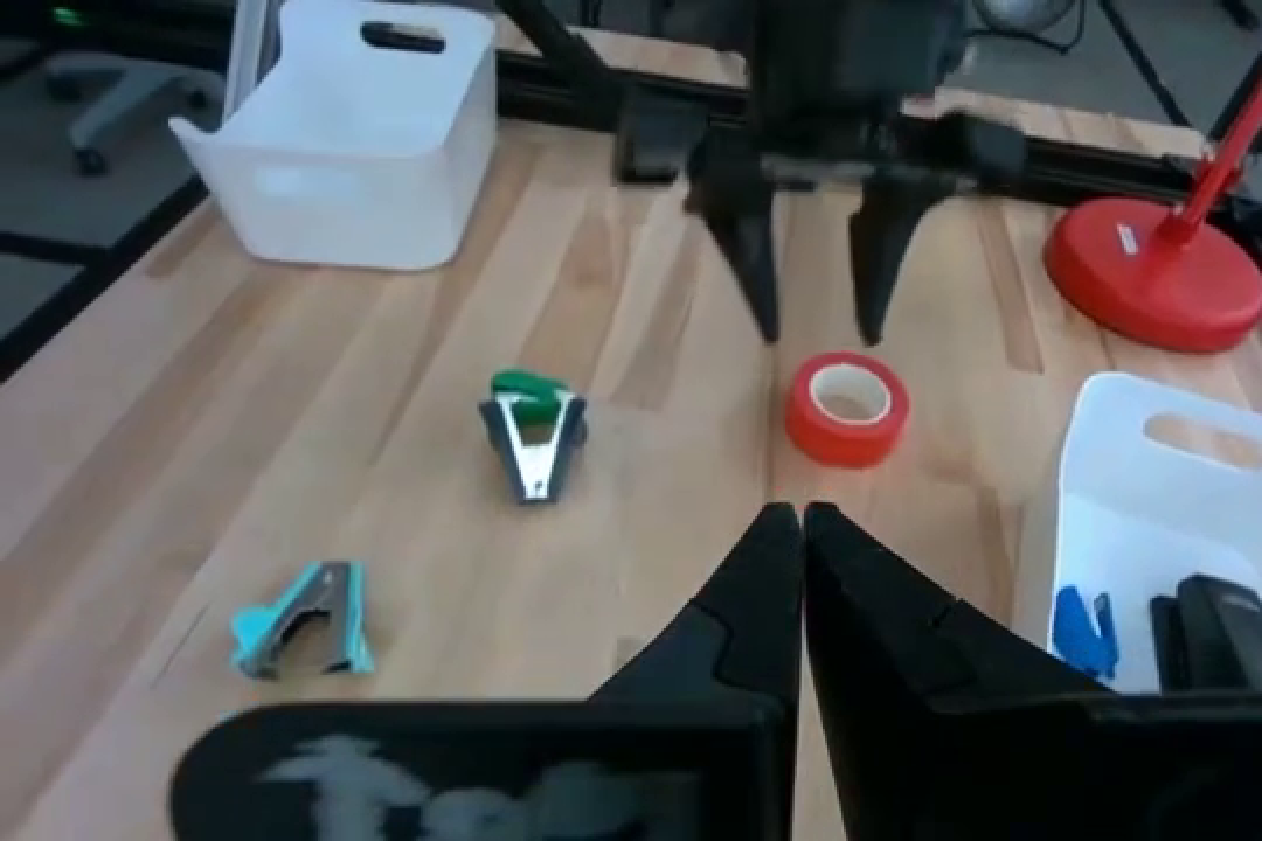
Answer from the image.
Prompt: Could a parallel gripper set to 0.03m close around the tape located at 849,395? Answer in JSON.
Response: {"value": false}

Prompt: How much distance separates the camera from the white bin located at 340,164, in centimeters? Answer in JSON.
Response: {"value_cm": 39.2}

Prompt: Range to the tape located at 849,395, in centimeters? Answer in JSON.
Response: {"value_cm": 41.5}

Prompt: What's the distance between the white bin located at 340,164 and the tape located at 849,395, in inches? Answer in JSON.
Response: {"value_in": 11.6}

